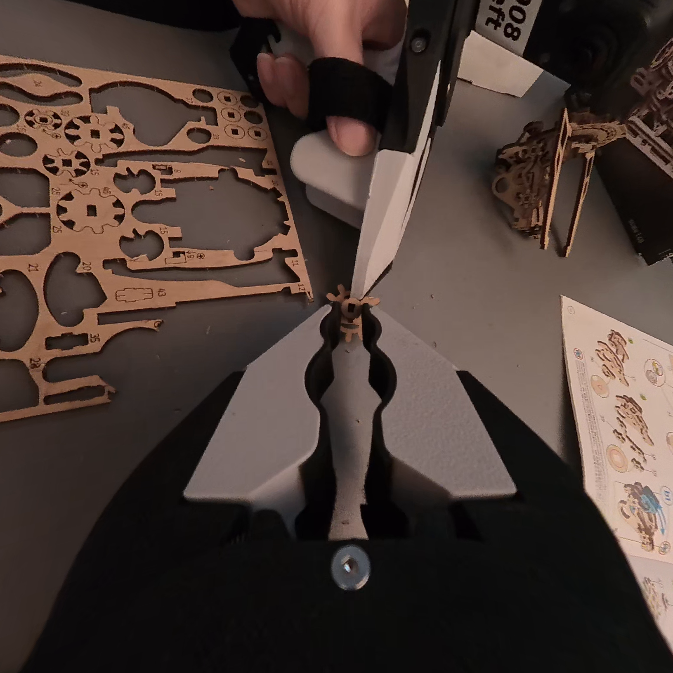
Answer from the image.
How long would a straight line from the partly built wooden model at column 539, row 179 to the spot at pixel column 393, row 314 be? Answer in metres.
0.143 meters

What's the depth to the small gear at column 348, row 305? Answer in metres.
0.158 meters

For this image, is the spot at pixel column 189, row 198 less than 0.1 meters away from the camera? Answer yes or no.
No

